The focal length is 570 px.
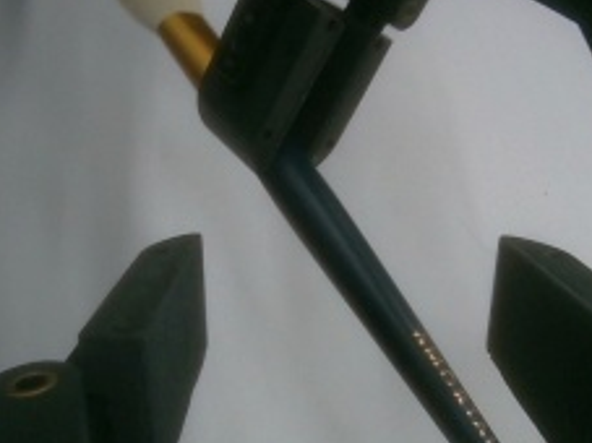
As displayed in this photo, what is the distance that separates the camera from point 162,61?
9.73 inches

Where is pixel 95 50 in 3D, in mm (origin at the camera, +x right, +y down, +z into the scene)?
(-81, -69, 231)

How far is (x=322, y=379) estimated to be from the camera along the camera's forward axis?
0.210 metres

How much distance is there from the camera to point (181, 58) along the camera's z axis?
0.494ft

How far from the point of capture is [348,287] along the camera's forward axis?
0.123 m

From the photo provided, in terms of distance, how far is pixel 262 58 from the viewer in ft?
0.397

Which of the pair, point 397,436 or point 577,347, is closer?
point 577,347

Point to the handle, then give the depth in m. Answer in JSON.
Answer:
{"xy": [397, 327], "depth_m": 0.119}

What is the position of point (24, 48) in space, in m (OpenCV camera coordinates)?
(-0.102, -0.065, 0.214)

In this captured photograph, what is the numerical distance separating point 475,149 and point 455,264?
95 millimetres

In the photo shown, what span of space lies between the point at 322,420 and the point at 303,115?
4.57 inches

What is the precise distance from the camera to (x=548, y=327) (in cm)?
8.4

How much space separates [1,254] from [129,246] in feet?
0.131

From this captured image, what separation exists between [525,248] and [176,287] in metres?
0.057

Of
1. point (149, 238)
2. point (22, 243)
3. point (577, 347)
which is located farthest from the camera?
point (149, 238)

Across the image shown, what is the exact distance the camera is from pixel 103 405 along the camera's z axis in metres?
0.068

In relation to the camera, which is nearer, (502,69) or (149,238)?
(149,238)

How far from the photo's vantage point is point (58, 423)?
0.057 meters
